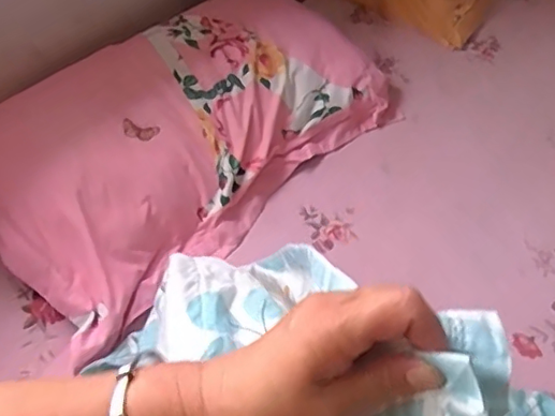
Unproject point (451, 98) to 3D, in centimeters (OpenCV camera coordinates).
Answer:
(32.4, -20.5, 110.3)

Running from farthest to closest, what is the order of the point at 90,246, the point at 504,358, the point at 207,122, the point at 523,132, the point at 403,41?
the point at 403,41
the point at 523,132
the point at 207,122
the point at 90,246
the point at 504,358

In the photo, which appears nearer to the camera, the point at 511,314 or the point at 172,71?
the point at 511,314

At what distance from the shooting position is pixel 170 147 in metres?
0.869

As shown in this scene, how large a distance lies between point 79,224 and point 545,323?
64.6 cm

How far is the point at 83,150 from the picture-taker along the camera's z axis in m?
0.841

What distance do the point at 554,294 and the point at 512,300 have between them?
68 millimetres

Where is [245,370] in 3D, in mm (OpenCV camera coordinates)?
(-15, 75, 287)

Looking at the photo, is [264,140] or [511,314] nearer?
[511,314]

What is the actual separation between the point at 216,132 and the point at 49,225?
0.894ft

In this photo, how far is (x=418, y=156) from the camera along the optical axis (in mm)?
1013

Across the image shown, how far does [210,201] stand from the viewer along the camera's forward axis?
883mm

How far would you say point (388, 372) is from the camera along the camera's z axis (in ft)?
0.912

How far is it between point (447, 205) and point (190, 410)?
0.744 meters

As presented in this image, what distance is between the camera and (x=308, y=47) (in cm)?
101.6

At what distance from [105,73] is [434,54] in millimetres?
636

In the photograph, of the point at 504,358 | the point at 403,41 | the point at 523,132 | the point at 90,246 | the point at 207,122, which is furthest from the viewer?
the point at 403,41

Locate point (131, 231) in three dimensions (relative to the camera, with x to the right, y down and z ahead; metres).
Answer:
(-0.194, 0.030, 0.810)

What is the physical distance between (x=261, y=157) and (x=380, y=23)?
19.01 inches

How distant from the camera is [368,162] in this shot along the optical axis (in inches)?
39.23

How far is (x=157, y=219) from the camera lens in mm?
836

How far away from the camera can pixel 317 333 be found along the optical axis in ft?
0.885

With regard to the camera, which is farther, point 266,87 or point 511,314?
point 266,87
